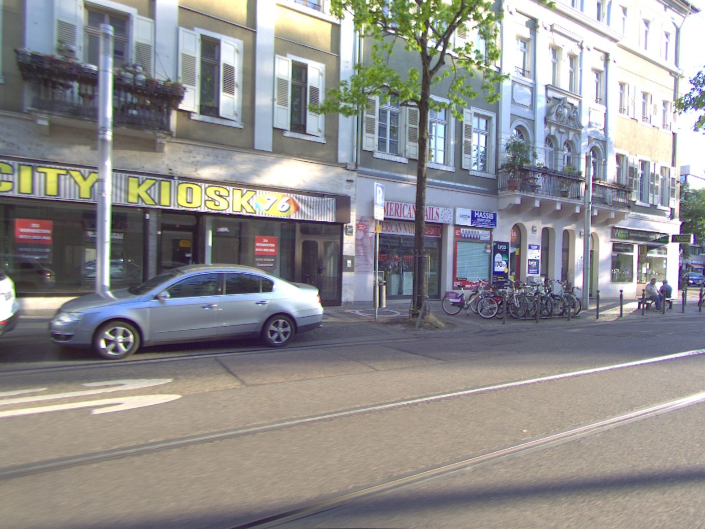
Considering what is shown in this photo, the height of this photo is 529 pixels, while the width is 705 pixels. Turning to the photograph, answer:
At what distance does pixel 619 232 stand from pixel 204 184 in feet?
72.0

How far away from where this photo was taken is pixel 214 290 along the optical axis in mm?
7828

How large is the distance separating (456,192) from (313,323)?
10689 mm

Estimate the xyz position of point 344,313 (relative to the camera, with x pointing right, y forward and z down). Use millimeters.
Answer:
(-236, 12391, 1346)

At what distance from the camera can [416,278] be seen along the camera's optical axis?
1144cm

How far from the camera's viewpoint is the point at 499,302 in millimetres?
12039

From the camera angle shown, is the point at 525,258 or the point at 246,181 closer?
the point at 246,181

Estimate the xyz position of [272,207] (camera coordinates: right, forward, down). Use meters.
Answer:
(-2.42, 13.14, -1.64)

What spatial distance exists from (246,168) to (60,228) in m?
8.09

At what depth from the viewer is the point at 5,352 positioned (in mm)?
6929

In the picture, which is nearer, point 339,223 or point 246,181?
point 246,181

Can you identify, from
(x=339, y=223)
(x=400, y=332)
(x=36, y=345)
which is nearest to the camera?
(x=36, y=345)

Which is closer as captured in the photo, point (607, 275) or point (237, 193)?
point (237, 193)

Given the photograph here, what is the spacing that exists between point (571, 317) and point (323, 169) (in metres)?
9.10

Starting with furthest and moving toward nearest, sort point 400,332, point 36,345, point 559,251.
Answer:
point 559,251
point 400,332
point 36,345

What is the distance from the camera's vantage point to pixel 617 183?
2122cm

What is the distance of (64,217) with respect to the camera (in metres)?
15.9

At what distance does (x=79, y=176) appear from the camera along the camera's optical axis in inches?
423

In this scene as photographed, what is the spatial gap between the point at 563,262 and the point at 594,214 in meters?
2.95

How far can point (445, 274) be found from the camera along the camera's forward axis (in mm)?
17192

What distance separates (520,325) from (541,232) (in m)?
11.0

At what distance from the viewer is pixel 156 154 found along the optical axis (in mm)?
11684

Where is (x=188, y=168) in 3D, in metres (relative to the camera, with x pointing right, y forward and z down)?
(-4.52, 12.08, -2.54)
